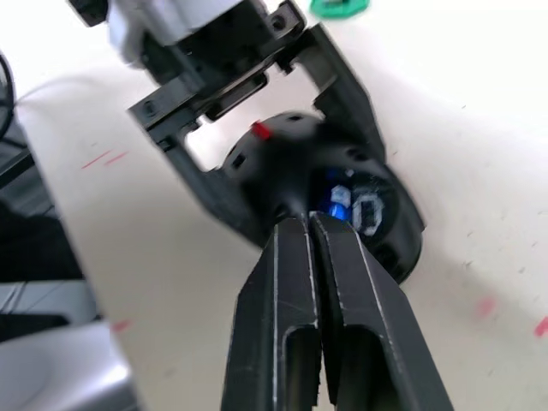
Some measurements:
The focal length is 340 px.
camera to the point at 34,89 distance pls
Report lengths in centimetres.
29.0 cm or so.

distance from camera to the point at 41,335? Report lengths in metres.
It's about 0.317 m away.

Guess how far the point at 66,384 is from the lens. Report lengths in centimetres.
Around 29.2 cm.

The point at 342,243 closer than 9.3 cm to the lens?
yes

